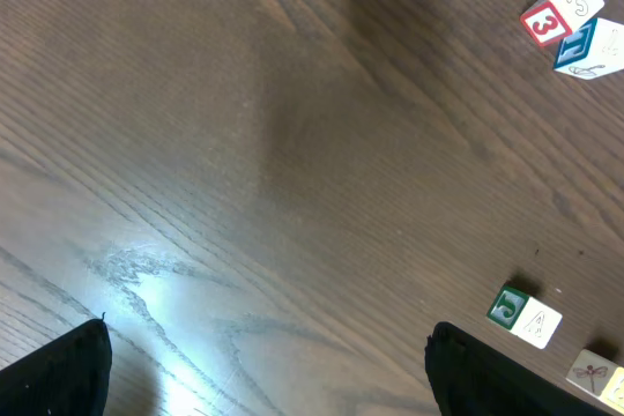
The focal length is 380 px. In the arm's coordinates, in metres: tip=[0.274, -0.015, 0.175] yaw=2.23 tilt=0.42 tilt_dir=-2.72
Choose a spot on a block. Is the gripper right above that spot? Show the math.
Block: at (594, 51)
Spot straight below the gripper: (242, 240)
Error right in the image ~ 0.242 m
Error up in the image ~ 0.138 m
Image right, in the arm's axes = (cos(yaw), sin(yaw)) = (cos(2.23), sin(2.23)) = (-0.612, 0.790)
Image up, in the arm's axes = (-sin(yaw), cos(yaw)) = (-0.790, -0.612)
Move = error right * image right + error up * image up = 0.242 * (-0.612, 0.790) + 0.138 * (-0.790, -0.612) = (-0.257, 0.107) m
Goal = tip + move = (0.274, -0.015) + (-0.257, 0.107) = (0.017, 0.092) m
Length of the move = sqrt((-0.257)**2 + 0.107**2) = 0.278 m
Lined up (within 0.02 m)? 0.278 >= 0.02, so no
